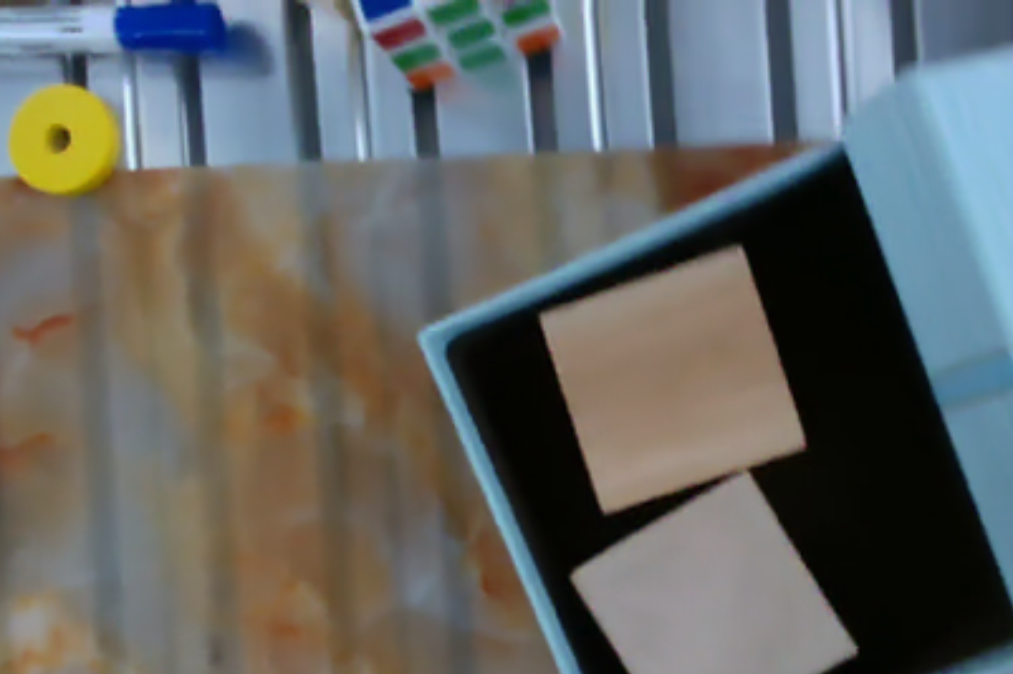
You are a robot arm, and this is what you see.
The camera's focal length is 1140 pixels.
the block at 663,354 real width ... 6 centimeters
the block at 663,354 distance from viewpoint ... 32 centimeters
